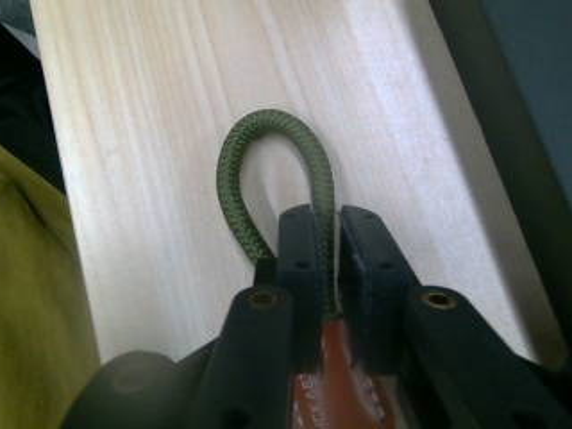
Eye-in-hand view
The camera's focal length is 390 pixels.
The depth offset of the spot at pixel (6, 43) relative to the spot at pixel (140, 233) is 21 cm.
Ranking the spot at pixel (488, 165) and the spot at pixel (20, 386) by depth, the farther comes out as the spot at pixel (20, 386).
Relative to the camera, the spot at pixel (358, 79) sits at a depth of 12 cm.
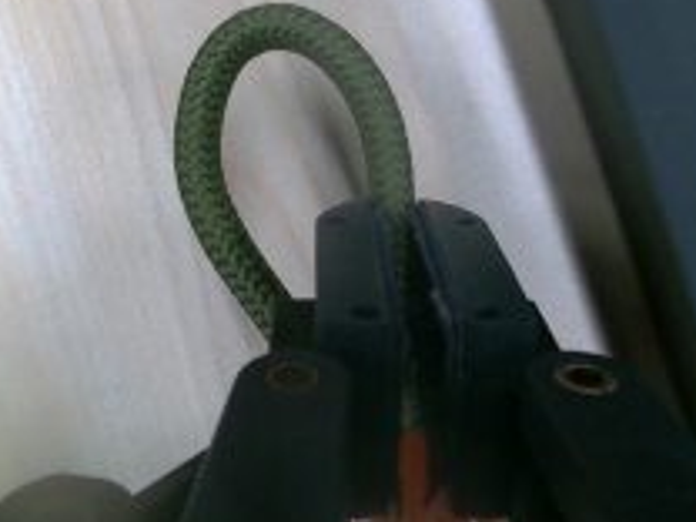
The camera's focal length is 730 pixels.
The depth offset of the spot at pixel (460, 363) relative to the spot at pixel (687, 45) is -4 cm.
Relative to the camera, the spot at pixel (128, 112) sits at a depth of 13 cm.
